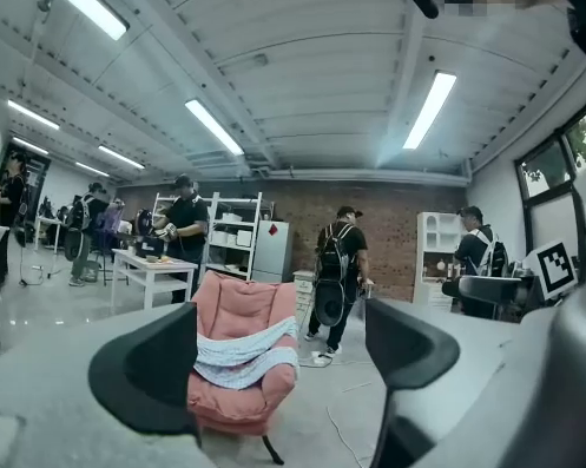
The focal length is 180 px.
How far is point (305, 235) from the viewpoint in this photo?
3315 millimetres

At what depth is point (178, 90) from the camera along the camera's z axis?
1.611 m

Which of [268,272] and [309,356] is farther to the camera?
[268,272]

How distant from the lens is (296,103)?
71.35 inches

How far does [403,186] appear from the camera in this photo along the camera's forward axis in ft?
9.676

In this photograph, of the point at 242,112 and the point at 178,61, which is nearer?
the point at 178,61

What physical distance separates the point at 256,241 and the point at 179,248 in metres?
1.364

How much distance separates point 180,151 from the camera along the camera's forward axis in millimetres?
3094

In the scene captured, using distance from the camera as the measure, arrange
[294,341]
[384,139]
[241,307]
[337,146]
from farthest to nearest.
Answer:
[337,146] → [384,139] → [241,307] → [294,341]

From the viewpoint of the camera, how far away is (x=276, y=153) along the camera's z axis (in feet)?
9.973

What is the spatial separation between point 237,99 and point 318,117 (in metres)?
1.055

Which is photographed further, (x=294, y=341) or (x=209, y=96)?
(x=209, y=96)

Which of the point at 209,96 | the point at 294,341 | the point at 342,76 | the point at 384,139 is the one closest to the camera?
the point at 294,341

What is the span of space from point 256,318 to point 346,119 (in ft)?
7.770

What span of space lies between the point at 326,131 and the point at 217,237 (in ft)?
8.534

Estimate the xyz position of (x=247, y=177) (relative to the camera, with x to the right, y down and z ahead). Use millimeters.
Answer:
(-1010, -1244, 3728)

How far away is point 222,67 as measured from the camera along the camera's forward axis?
1315mm

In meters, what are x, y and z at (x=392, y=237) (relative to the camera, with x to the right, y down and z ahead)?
(1.692, 0.084, 2.886)

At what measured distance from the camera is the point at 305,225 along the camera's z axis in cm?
333.3

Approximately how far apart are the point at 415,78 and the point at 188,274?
10.123 feet

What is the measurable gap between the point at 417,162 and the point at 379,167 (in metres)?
0.707

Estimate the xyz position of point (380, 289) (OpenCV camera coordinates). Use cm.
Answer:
(144.9, 93.9, 281.8)

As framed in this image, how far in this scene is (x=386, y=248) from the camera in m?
2.883
